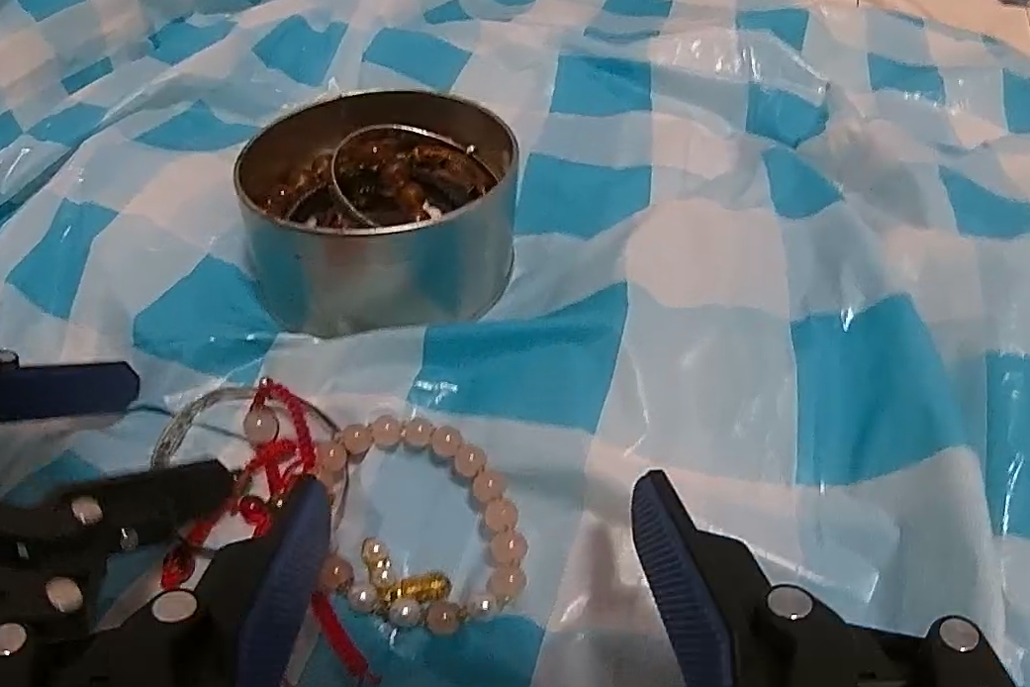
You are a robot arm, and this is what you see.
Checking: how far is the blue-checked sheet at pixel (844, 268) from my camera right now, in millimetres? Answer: Its depth is about 173 mm.
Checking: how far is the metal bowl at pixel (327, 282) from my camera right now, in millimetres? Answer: Its depth is about 180 mm.
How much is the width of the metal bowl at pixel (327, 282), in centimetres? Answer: Approximately 8.6 cm.
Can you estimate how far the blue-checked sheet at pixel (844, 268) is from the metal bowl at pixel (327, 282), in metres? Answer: Estimated: 0.165 m.
